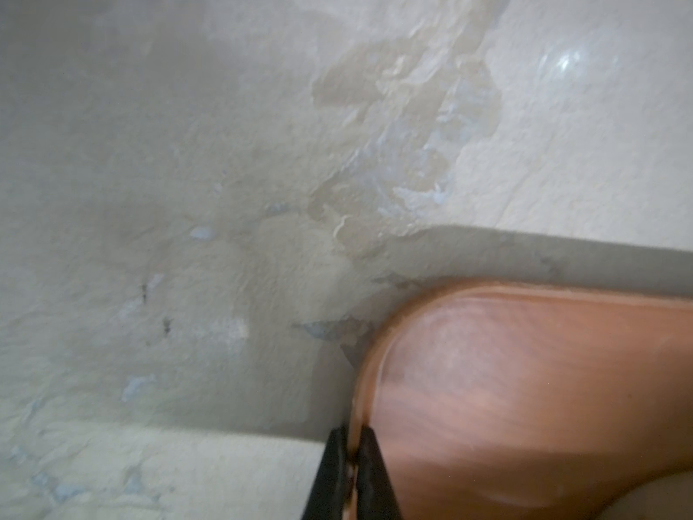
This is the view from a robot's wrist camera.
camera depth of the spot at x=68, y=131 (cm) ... 7.1
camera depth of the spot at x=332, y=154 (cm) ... 7.6
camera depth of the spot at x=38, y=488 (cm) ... 10.1
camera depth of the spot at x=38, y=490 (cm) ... 10.2
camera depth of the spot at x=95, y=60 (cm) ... 6.7
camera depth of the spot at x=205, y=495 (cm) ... 10.6
